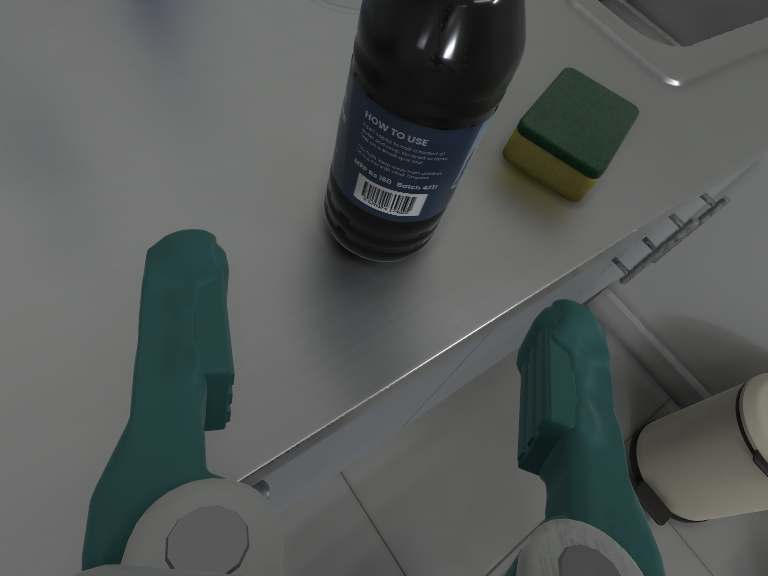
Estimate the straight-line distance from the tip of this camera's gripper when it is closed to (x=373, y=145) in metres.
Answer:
0.11

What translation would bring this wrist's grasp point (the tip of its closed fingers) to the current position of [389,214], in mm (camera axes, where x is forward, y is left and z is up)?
(119, -3, 39)

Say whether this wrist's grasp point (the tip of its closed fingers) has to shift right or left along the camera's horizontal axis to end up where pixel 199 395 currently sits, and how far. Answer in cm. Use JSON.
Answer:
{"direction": "left", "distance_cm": 2.9}

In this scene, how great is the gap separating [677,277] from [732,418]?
1.239 ft

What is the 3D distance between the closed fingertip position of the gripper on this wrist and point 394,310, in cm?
14.9

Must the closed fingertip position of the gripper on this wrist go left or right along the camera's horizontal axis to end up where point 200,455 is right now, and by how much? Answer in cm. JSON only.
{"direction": "left", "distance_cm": 2.6}

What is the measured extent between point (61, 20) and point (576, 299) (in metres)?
0.99

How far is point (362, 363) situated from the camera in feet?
0.83

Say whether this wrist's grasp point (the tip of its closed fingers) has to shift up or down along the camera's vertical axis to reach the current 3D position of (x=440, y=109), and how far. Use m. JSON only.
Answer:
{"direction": "up", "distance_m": 0.071}

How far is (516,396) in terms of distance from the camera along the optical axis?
4.240 feet

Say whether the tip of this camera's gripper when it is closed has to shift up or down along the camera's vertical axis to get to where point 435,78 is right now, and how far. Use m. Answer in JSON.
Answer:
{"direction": "up", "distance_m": 0.078}

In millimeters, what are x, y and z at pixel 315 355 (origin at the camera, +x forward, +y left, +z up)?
(248, 34, -33)

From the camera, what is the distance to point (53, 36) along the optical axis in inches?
12.55

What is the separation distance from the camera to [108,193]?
0.27 m

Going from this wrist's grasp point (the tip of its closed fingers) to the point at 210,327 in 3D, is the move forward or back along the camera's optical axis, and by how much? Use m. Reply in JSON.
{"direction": "back", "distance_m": 0.033}

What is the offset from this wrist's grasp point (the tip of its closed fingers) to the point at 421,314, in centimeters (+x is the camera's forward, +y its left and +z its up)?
(15.1, -2.1, -1.1)

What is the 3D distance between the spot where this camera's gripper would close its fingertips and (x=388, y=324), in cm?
14.4

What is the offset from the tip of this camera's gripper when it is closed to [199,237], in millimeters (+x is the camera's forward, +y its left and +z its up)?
(-20, 38, 14)

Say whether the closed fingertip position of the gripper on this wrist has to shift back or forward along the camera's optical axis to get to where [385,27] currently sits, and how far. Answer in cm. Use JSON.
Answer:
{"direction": "forward", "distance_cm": 5.3}

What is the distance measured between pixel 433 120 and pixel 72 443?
0.20 metres
